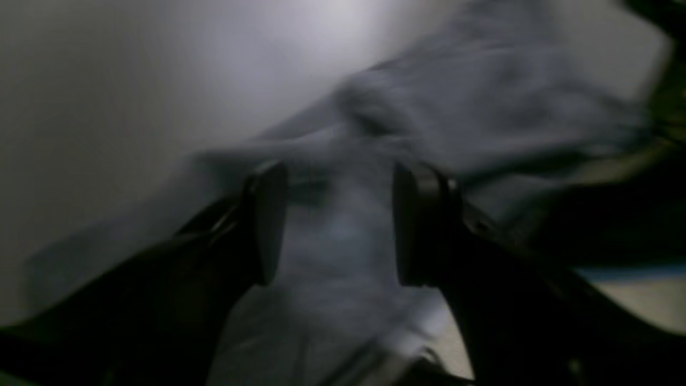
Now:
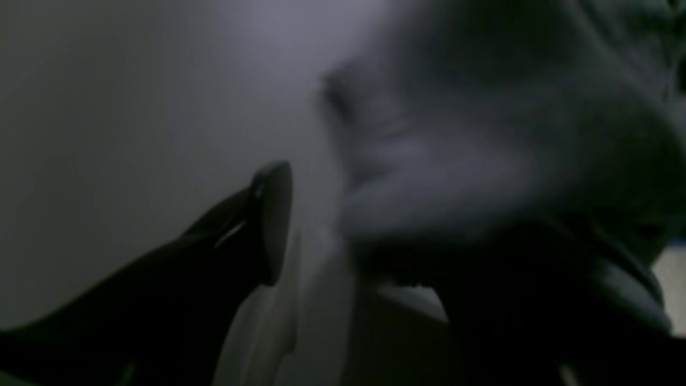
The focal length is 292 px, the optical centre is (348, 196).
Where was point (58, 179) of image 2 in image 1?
[27, 219]
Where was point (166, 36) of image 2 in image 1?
[116, 122]
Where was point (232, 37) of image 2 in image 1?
[162, 122]
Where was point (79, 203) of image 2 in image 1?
[40, 236]
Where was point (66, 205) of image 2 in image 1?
[31, 237]
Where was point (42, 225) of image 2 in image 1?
[11, 252]
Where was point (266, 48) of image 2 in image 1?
[186, 129]
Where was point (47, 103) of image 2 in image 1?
[26, 167]
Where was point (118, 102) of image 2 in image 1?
[77, 166]
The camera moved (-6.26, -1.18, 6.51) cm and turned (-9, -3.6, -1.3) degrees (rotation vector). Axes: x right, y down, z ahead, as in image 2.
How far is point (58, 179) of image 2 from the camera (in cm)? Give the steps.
Match in image 1: (27, 219)
Lens distortion: too large to triangulate
Estimated depth ≈ 12.8 cm
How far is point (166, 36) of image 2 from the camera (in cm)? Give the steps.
Match in image 1: (116, 122)
Lens distortion: small
Corrected for the turn = (116, 122) rotated by (9, 3.6, 1.3) degrees = (135, 70)
Parallax in y = 70 - 36 = 34 px
Pixels from centre = 70 - 196 = -126 px
Depth = (focal length × move down - pixels from centre × move ahead) / parallax = (292 × (-1.18) - (-126) × 6.51) / 34 = (-344.56 - (-820.26)) / 34 = 475.7 / 34 = 14.0 cm
